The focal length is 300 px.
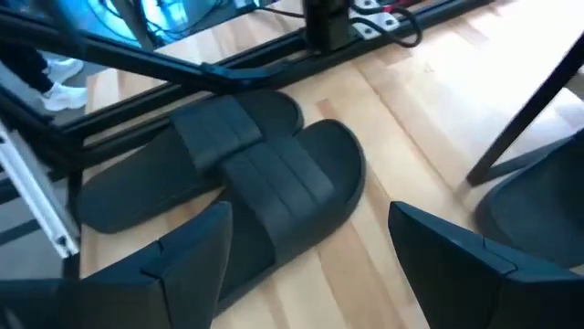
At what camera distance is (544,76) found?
336 mm

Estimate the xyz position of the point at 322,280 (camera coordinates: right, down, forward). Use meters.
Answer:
(0.028, 0.104, 0.265)

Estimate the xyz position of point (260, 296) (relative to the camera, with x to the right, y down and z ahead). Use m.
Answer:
(-0.028, 0.120, 0.268)

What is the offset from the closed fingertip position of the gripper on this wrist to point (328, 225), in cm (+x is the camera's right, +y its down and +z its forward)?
(2.2, 3.5, 15.0)

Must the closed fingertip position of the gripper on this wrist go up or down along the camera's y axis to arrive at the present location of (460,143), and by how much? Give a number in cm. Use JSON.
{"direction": "up", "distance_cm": 4.0}

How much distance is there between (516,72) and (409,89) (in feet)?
0.41

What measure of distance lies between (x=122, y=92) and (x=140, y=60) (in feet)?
0.58

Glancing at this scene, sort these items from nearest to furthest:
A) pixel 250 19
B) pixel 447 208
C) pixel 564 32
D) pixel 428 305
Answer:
pixel 428 305 → pixel 447 208 → pixel 564 32 → pixel 250 19

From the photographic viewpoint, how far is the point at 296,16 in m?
0.47

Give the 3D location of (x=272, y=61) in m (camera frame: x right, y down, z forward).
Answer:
(-0.026, -0.143, 0.409)

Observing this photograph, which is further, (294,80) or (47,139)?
(294,80)

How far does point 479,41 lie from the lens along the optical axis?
382mm

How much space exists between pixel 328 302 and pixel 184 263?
21.9 centimetres

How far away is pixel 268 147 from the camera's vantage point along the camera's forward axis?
0.907ft

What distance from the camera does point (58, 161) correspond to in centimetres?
33.0

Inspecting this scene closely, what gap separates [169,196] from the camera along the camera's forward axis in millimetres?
302

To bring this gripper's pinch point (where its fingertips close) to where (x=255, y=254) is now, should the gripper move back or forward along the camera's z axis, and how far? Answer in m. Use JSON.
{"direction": "forward", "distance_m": 0.153}

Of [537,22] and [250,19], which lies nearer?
[537,22]

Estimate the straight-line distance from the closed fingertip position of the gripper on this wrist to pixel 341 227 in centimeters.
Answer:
18.6

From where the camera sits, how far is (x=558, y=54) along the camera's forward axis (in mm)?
348

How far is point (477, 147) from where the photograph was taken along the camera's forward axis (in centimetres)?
30.4

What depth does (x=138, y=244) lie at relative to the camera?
0.32m

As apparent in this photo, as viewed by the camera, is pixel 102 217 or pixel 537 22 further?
pixel 537 22

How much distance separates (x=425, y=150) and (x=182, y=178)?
260 millimetres

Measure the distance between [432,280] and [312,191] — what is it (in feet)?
0.57

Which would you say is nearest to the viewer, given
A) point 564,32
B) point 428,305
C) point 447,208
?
point 428,305

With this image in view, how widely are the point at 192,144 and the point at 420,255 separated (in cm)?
24.2
